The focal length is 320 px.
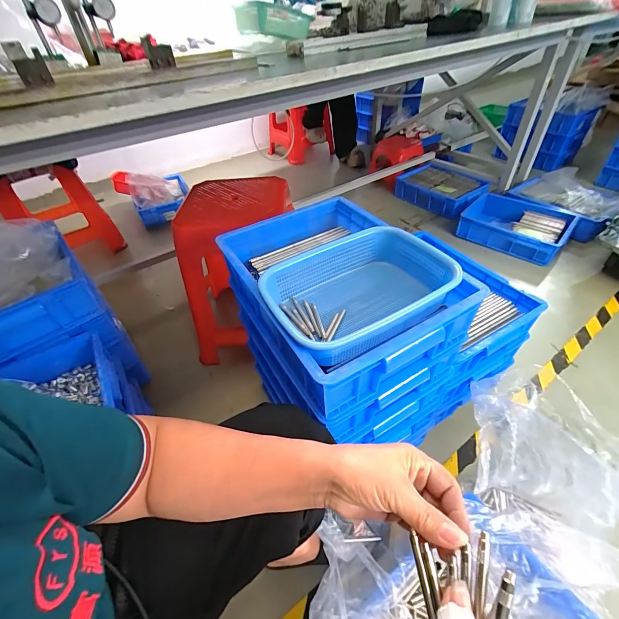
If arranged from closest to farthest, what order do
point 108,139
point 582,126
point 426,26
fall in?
point 108,139
point 426,26
point 582,126

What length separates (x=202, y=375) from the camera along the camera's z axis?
102.8 centimetres

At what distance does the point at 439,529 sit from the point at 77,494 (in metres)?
0.280

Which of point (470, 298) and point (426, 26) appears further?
point (426, 26)

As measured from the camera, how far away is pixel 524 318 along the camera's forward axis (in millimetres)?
699

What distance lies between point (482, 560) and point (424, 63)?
102.3cm

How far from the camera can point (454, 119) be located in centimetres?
218.9

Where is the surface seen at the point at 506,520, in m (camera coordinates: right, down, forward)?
(0.276, 0.296, 0.442)

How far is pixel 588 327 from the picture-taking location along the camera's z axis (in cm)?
104.8

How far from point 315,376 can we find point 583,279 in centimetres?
136.6

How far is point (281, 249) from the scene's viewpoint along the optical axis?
680mm

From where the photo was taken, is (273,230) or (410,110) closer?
(273,230)

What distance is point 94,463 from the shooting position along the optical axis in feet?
0.841

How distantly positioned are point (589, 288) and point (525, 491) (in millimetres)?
894

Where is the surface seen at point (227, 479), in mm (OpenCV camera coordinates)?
(-78, 162, 301)

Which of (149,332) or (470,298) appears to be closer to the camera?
(470,298)

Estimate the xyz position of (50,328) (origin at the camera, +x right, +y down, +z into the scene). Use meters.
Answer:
(-0.577, 0.042, 0.702)

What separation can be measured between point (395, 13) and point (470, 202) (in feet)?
2.726

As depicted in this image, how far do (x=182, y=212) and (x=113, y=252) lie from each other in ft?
2.838

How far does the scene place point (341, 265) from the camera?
591 mm

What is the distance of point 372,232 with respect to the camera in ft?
1.912

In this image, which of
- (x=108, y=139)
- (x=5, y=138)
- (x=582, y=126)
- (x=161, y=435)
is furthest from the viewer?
(x=582, y=126)

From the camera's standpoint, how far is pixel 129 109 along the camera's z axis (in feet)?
1.497
